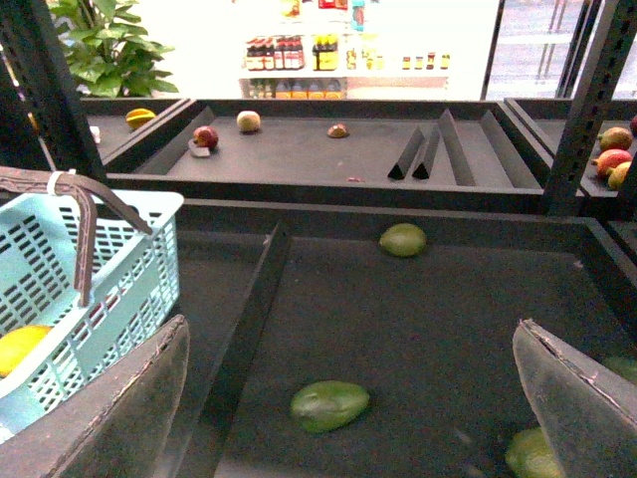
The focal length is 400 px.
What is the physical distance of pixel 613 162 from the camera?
972 mm

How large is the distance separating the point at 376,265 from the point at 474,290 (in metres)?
0.186

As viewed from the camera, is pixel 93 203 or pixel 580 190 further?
pixel 580 190

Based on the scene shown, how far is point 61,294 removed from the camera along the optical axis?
691 millimetres

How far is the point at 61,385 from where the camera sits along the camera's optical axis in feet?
1.291

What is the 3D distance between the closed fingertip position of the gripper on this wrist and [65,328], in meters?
0.368

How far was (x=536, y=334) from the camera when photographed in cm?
9.1

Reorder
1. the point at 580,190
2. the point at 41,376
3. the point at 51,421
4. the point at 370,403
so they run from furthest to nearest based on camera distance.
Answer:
the point at 580,190 → the point at 370,403 → the point at 41,376 → the point at 51,421

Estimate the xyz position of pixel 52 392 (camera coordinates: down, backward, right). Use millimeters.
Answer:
(144, -379, -257)

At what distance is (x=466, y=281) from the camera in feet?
2.423

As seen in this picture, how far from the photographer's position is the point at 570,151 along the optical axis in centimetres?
72.6

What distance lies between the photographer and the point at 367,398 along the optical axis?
0.502 meters

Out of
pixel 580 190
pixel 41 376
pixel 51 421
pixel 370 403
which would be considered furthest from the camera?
pixel 580 190

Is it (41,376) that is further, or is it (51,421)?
(41,376)

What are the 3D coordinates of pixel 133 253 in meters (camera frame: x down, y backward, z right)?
(0.012, -0.481, -0.225)

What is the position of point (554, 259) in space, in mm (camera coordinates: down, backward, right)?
(31, -785, 471)

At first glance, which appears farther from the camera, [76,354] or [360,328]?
[360,328]

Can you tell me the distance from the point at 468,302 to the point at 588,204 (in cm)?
35.5

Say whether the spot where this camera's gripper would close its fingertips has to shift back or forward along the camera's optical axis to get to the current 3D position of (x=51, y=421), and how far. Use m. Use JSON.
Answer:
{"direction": "back", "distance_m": 0.036}

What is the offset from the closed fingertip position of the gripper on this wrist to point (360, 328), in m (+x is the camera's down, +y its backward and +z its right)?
(0.115, -0.548, 0.061)

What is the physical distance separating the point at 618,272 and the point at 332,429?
1.795 feet

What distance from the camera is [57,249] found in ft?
2.244

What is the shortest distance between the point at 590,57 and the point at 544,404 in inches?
29.40

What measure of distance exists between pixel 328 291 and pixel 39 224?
0.507 meters

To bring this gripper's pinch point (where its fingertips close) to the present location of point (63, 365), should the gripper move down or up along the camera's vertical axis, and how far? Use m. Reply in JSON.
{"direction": "down", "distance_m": 0.099}

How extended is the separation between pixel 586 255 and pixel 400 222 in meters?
0.357

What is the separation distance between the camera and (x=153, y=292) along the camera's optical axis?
0.588 metres
